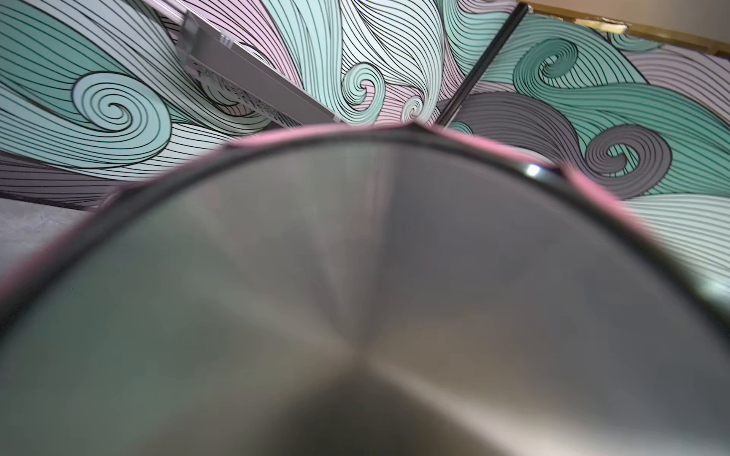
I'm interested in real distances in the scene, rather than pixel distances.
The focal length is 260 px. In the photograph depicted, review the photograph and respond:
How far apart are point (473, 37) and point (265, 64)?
0.620 m

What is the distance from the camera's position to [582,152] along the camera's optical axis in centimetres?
64.2

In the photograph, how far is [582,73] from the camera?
663 millimetres

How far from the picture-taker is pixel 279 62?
1.800ft

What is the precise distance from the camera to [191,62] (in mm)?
374

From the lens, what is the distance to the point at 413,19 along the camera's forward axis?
25.07 inches

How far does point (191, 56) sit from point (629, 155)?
2.919 feet

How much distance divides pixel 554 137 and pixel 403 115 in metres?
0.419

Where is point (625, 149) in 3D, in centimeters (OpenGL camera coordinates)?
(61.7, 18.2, -59.2)

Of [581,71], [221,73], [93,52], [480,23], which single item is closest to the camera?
[221,73]

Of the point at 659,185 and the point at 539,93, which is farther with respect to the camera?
the point at 539,93

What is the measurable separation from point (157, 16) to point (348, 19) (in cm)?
35.5

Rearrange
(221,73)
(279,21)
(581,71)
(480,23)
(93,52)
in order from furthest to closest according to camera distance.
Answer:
1. (480,23)
2. (581,71)
3. (279,21)
4. (93,52)
5. (221,73)

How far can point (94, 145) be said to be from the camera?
0.478 metres

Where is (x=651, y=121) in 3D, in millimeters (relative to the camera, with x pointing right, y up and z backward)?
(652, 234, -571)

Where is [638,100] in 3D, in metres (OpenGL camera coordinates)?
(0.644, 0.287, -0.589)

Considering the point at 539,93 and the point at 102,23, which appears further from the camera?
the point at 539,93

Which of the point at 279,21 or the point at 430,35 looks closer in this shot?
the point at 279,21

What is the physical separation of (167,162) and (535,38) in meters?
1.026

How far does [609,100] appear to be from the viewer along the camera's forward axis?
62.2 centimetres

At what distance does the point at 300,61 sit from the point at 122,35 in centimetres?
30.1

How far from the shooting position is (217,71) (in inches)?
14.74

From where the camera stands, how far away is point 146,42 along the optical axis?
1.423 ft
